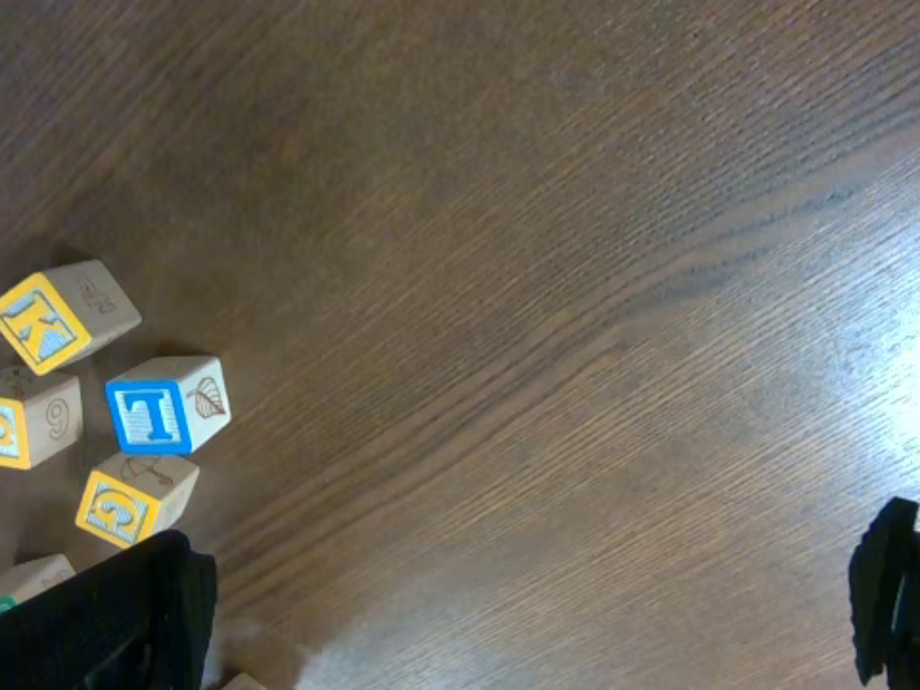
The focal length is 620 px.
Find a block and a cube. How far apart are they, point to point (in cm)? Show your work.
Block: pixel (66, 313), depth ≈ 22.4 cm
Cube: pixel (167, 399), depth ≈ 23.2 cm
Offset across the image ≈ 4.6 cm
Depth offset = 23.2 - 22.4 = 0.8 cm
Total distance = √(offset across the image² + depth offset²) = √(4.6² + 0.8²) = 4.7 cm
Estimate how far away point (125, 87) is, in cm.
23.1
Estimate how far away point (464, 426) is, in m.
0.259
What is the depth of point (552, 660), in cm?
29.0
